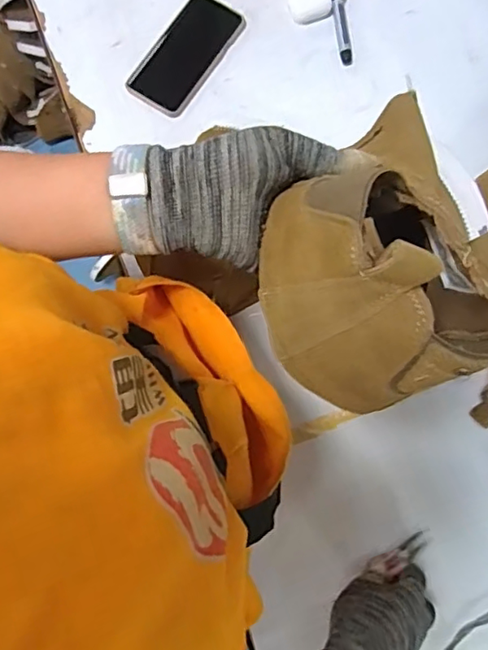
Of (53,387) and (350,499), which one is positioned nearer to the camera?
(53,387)

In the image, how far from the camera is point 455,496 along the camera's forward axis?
0.622 m

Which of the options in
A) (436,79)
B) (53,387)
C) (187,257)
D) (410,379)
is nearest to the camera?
(53,387)

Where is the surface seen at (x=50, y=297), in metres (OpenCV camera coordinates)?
(-0.096, -0.014, 0.281)

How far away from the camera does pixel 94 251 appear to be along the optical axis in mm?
357

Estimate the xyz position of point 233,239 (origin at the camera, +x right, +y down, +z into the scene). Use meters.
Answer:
(-0.007, -0.053, 0.345)

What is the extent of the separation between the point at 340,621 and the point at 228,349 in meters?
0.242

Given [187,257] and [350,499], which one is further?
[350,499]

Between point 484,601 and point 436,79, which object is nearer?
point 484,601

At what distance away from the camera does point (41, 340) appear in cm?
25.7

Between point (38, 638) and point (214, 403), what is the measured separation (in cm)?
24.1

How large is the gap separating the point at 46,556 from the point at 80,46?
0.690 metres

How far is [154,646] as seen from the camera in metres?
0.236

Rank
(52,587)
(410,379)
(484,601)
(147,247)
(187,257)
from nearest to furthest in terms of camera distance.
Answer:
(52,587) < (410,379) < (147,247) < (187,257) < (484,601)

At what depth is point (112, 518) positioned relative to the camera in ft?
0.819

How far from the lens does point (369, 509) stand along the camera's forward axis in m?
0.625

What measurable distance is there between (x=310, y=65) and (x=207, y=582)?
0.639 m

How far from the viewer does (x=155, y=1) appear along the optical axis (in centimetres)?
72.7

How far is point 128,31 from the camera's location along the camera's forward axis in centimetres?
72.1

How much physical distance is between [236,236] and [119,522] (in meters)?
0.175

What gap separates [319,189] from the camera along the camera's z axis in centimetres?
30.3

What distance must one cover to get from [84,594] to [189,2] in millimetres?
721

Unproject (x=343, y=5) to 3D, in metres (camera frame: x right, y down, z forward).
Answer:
(0.130, -0.417, 0.718)
